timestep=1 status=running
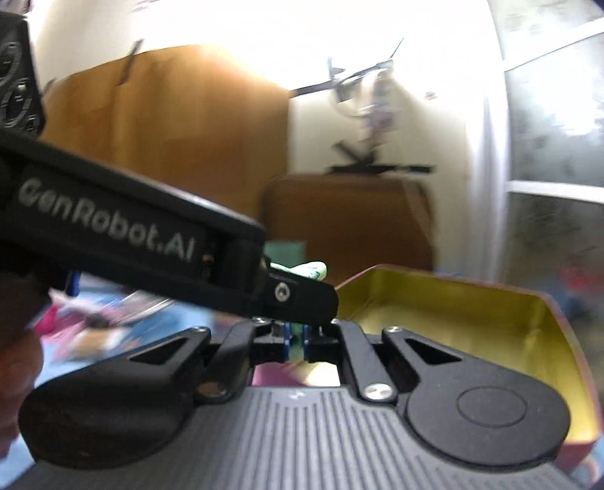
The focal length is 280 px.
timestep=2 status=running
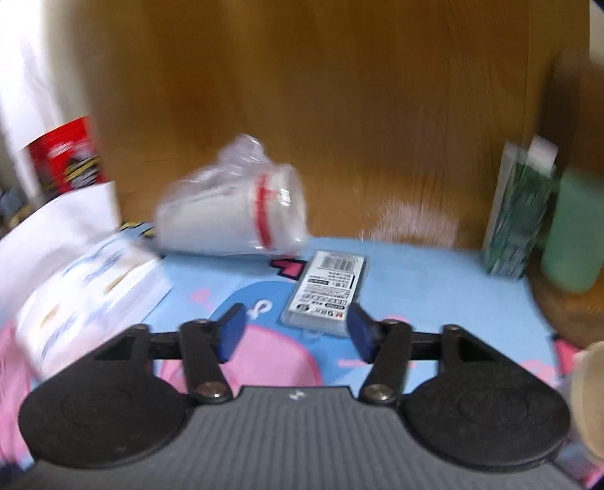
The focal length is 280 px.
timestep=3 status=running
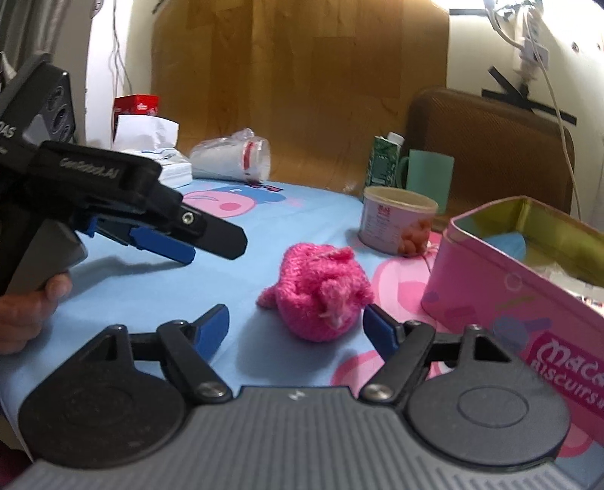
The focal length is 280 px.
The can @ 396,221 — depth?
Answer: I'd estimate 10.5 in.
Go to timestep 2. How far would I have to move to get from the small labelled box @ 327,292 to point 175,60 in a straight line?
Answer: Looks like 14.0 in.
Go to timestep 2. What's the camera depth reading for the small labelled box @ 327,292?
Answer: It's 9.2 in away.
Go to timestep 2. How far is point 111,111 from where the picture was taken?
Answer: 15.4 in.
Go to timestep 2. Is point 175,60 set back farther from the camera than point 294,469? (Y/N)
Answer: Y.
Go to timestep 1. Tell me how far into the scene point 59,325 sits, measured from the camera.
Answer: I'd say 12.1 in.
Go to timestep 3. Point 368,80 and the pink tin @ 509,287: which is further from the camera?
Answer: It would be point 368,80.
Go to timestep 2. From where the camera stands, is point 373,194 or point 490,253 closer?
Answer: It looks like point 490,253 is nearer.
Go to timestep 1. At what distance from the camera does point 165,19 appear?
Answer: Roughly 18.9 in from the viewpoint.
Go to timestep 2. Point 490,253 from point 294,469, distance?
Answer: I get 10.7 in.
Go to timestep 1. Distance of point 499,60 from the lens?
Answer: About 16.0 in from the camera.
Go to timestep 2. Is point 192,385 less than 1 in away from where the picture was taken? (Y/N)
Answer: N.
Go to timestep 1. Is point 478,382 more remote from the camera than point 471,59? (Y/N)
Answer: N.
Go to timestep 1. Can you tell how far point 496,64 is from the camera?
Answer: 16.4 in, roughly.
